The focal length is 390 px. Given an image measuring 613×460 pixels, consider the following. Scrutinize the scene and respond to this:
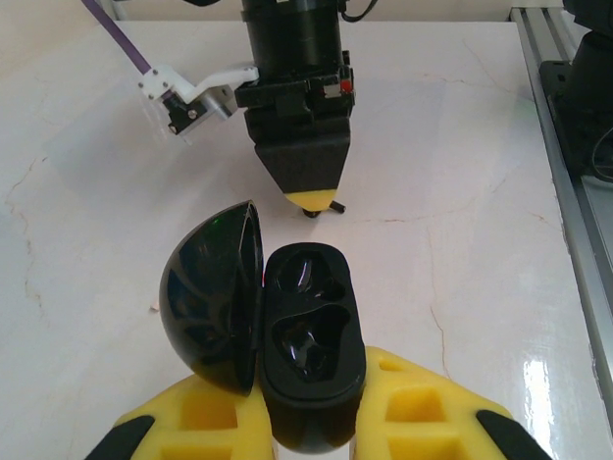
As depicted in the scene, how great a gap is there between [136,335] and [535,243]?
0.890 feet

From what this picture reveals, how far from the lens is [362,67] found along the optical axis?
47.7 cm

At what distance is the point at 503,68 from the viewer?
44.6 centimetres

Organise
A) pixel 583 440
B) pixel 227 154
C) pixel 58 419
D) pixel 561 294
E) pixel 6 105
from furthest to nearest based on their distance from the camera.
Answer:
pixel 6 105
pixel 227 154
pixel 561 294
pixel 58 419
pixel 583 440

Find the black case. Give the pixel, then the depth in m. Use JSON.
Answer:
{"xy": [308, 337], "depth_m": 0.081}

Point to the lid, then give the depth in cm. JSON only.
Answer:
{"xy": [210, 293], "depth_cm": 6.7}

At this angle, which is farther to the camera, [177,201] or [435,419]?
[177,201]

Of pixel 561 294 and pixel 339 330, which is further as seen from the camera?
pixel 561 294

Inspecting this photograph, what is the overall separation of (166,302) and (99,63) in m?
0.624

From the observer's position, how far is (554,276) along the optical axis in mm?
245

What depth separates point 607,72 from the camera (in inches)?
12.45

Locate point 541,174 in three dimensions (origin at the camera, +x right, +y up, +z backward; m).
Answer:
(0.194, 0.046, -0.313)

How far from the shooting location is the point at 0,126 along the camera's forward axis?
1.485ft

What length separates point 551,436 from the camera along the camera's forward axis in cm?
18.3

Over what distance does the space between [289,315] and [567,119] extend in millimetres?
380

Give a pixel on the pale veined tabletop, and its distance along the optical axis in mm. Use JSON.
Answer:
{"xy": [466, 141], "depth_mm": 352}

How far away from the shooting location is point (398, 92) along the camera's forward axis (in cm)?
42.5

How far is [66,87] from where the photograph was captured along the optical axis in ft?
1.687

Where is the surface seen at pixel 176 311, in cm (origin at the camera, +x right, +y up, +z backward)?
(-2.3, -1.4, -6.8)

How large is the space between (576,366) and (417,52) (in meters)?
0.419
